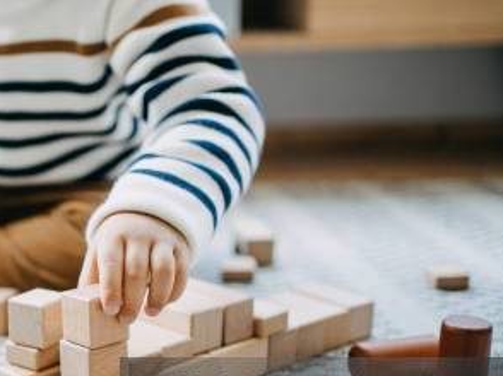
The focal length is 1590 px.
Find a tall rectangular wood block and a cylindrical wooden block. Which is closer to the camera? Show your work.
Tall rectangular wood block: at (351, 308), depth ≈ 100.4 cm
Cylindrical wooden block: at (462, 368), depth ≈ 89.3 cm
Depths: 89.3 < 100.4
Closer: cylindrical wooden block
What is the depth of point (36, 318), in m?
0.892
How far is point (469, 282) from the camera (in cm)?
111.0
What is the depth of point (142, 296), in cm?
87.2
